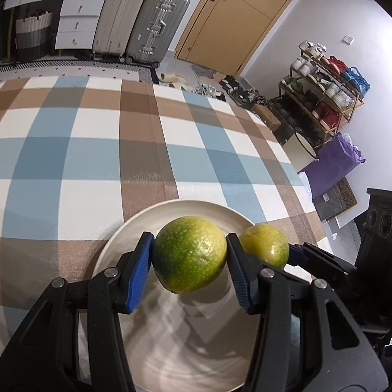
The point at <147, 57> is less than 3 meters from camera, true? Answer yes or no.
yes
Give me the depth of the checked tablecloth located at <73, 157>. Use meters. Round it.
About 0.17 meters from the camera.
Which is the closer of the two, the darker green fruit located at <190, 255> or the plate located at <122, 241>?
The darker green fruit is nearer the lens.
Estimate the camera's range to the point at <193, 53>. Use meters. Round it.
1.70 meters.
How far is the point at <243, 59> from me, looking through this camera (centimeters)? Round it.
It's roughly 188 centimeters from the lens.
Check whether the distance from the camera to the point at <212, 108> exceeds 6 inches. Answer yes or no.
yes
